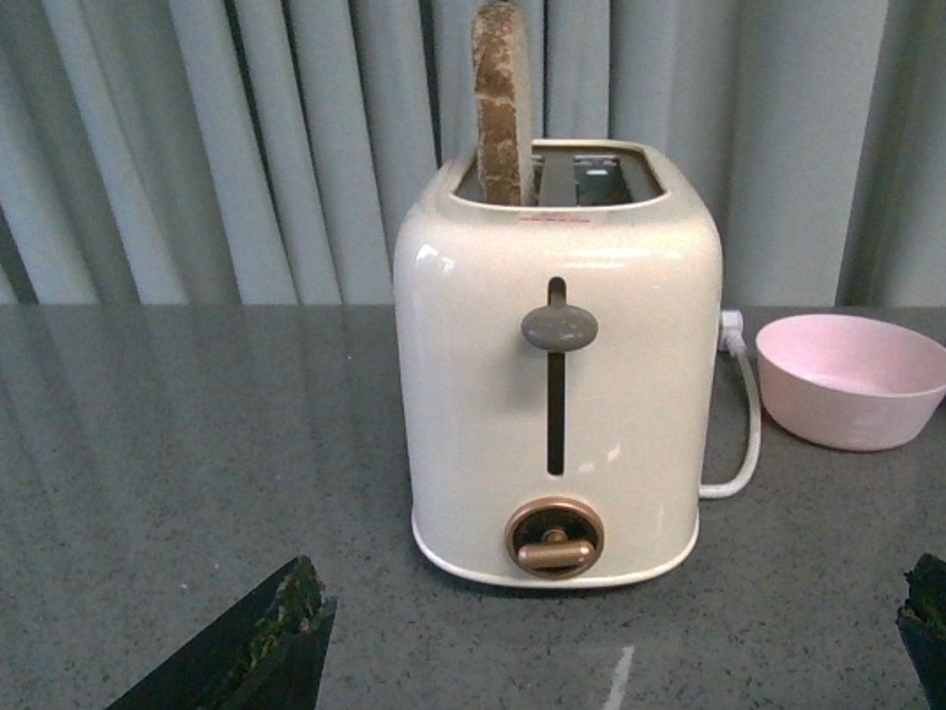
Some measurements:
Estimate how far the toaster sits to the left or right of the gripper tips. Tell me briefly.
Should be 0.1 inches to the left.
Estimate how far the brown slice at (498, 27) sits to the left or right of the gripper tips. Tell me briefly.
Should be 1.0 inches to the left.
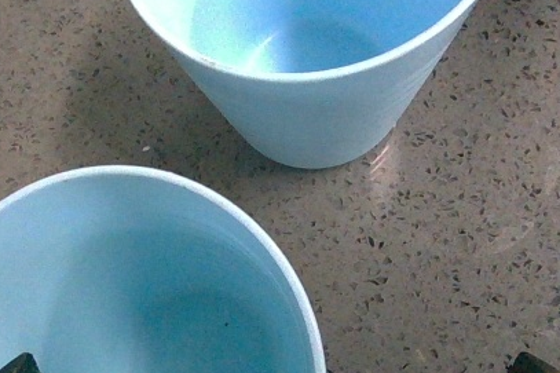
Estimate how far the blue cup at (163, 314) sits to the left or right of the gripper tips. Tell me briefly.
Should be 1.0 inches to the left.
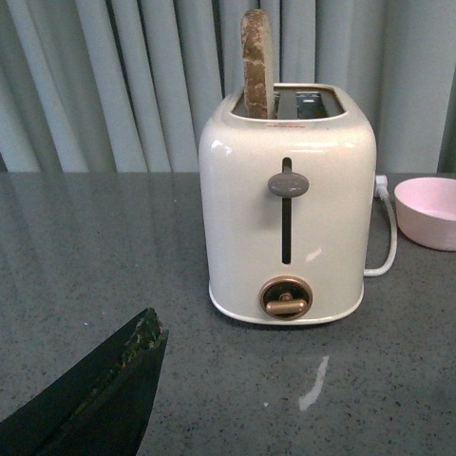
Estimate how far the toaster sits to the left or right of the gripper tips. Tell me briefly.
Should be 0.1 inches to the left.
